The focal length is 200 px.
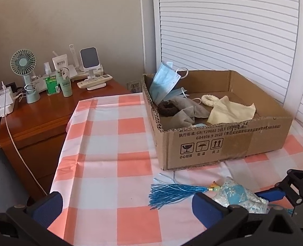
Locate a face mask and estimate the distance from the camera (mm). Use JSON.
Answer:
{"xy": [163, 81], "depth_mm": 442}

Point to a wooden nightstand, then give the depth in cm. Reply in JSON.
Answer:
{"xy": [41, 124], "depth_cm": 52.8}

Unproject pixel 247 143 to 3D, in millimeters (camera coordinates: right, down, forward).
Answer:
(158, 30, 300)

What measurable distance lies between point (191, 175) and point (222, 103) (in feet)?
0.668

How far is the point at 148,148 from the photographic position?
0.349 meters

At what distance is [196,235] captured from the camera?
0.701ft

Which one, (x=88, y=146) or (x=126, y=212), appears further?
(x=88, y=146)

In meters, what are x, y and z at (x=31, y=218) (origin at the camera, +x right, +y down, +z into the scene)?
(-0.051, 0.041, 0.068)

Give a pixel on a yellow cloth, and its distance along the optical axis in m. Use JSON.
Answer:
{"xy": [231, 112], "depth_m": 0.400}

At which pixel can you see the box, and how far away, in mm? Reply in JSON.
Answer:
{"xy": [224, 138], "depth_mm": 284}

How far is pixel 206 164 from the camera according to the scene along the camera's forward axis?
309 mm

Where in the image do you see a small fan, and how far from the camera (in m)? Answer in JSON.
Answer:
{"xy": [23, 64], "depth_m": 0.600}

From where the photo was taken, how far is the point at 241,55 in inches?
24.17

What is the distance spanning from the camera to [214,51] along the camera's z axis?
718mm

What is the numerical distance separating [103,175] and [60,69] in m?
0.476

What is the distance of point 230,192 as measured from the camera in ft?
0.794

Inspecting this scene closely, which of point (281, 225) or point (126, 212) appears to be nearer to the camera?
point (281, 225)

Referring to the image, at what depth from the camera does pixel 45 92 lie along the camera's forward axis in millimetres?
720

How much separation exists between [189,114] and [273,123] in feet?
0.483

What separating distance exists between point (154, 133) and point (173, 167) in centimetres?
7.8

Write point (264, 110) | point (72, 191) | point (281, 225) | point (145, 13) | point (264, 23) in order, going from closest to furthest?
1. point (281, 225)
2. point (72, 191)
3. point (264, 110)
4. point (264, 23)
5. point (145, 13)

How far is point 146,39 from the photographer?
100.9 cm
